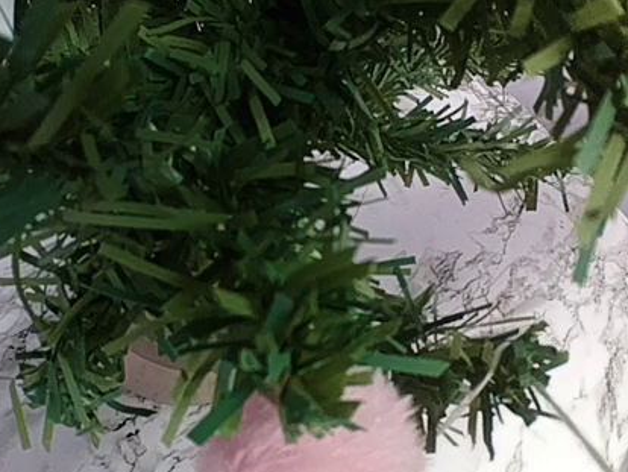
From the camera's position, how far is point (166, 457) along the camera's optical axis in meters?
0.218

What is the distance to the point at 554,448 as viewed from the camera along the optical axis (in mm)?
305

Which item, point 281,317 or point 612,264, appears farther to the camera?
point 612,264

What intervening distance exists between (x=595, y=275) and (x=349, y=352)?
46.3 centimetres

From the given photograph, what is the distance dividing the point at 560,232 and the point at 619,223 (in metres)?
0.135

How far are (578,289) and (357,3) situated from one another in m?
0.416

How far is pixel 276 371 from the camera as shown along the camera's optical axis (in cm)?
6.1

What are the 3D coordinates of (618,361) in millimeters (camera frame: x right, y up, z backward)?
(265, -110, -384)

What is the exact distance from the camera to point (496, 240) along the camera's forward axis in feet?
1.333

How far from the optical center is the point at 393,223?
368 millimetres

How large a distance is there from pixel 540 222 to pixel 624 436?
209 millimetres

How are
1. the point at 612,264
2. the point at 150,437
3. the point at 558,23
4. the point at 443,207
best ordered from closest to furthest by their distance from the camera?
the point at 558,23, the point at 150,437, the point at 443,207, the point at 612,264

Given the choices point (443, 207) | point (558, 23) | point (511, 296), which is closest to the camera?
point (558, 23)

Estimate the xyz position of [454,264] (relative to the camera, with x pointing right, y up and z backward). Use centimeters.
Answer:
(10.4, -2.1, -36.9)

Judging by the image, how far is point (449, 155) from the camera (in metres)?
0.163

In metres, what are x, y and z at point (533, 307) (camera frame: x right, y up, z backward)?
(0.173, -0.057, -0.378)

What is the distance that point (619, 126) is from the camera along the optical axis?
4.9 cm

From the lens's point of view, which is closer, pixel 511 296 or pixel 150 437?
pixel 150 437

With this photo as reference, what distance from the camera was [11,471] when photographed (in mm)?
184

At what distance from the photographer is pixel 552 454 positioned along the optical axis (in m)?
0.302

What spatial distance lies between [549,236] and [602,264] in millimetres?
76
